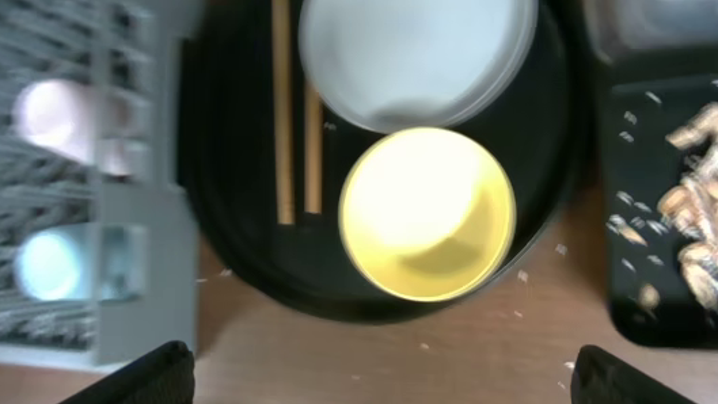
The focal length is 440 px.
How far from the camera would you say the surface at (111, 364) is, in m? Maybe 0.351 m.
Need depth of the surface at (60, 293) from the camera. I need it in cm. Estimated at 35.3 cm.
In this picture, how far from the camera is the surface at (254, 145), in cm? About 41.6 cm.
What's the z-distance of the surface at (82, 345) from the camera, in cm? The depth is 45.4 cm.
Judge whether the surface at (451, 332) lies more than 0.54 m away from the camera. no
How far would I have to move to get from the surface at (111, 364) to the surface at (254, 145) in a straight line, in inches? About 8.4 in.
